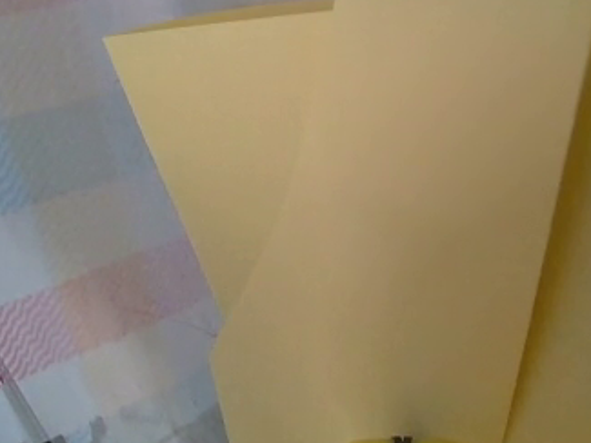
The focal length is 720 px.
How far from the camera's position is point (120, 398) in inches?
10.18

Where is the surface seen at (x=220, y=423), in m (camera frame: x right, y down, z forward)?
(-0.017, 0.046, 0.167)

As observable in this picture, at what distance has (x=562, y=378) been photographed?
6.6 centimetres

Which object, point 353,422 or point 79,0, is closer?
point 353,422

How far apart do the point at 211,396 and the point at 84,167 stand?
0.222ft

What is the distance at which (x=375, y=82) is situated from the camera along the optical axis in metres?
0.071

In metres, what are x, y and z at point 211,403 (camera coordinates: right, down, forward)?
(-0.019, 0.042, 0.167)

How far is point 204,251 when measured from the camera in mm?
116

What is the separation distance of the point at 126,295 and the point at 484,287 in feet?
0.475

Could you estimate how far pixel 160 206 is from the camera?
149 millimetres

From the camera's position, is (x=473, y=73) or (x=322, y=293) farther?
(x=322, y=293)

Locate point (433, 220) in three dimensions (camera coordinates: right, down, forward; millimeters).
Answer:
(14, 0, 72)

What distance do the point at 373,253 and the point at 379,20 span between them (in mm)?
27

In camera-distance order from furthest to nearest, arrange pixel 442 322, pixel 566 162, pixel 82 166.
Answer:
1. pixel 82 166
2. pixel 442 322
3. pixel 566 162

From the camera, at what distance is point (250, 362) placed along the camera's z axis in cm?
11.6

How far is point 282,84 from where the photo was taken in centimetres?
8.3

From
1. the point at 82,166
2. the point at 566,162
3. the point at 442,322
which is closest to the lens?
the point at 566,162

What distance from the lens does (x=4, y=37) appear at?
0.215m

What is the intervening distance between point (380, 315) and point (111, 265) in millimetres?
131

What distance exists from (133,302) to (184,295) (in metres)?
0.044

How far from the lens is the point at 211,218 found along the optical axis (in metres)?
0.110
